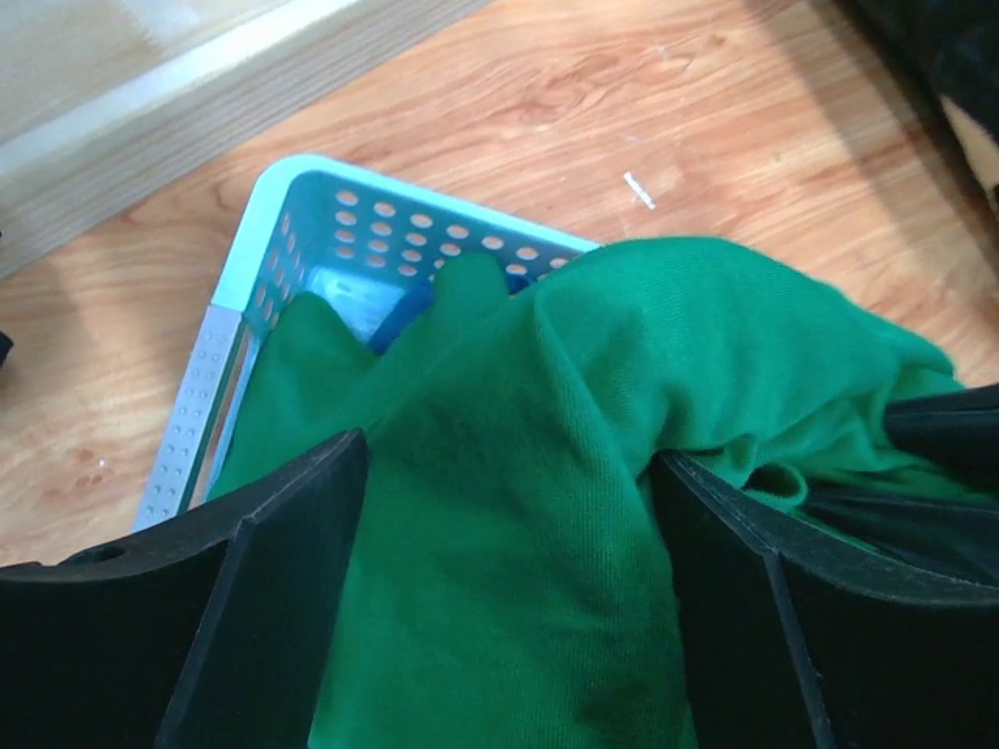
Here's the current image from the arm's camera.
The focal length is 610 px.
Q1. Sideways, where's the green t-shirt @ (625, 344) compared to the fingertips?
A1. 2.3 cm right

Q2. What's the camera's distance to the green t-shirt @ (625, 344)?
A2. 11.8 cm

